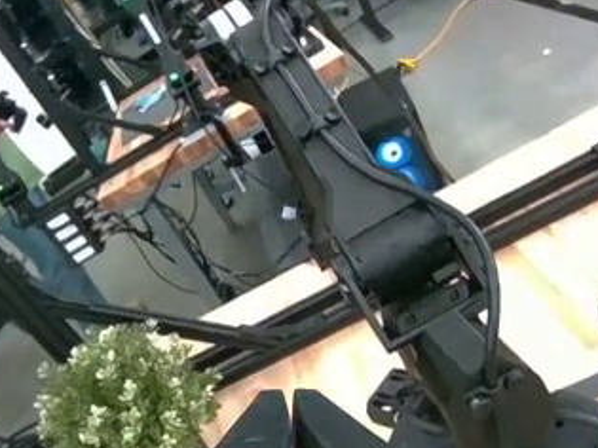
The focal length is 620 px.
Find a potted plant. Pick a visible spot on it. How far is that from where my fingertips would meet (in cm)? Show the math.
Where the fingertips would meet: at (299, 420), depth ≈ 10.9 cm
Potted plant: at (128, 407), depth ≈ 57.8 cm
Ahead = object depth - fingertip depth = 57.8 - 10.9 = 46.9 cm
Right of the fingertips ≈ -11.5 cm
Down from the fingertips ≈ 6.8 cm
Total distance = sqrt(ahead^2 + right^2 + down^2) = sqrt(46.9^2 + (-11.5)^2 + 6.8^2) = 48.8 cm
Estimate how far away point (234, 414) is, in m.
0.77
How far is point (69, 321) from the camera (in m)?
0.74
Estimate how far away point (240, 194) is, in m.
3.16
